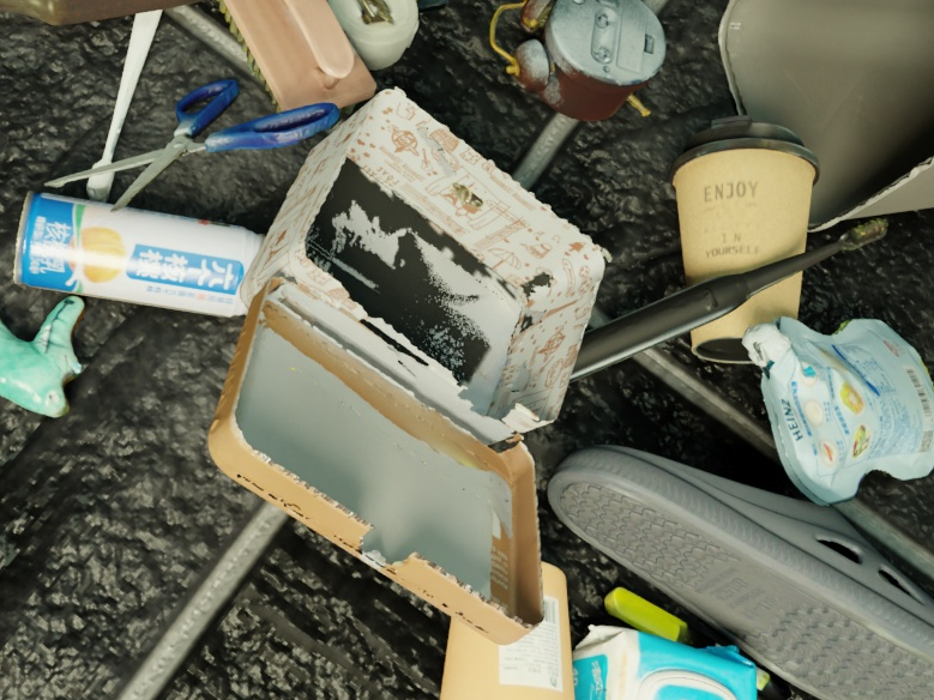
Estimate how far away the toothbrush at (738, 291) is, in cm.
65.4
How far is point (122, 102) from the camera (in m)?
0.679
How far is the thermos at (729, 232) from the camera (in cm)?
70.5
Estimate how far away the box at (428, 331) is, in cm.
57.2
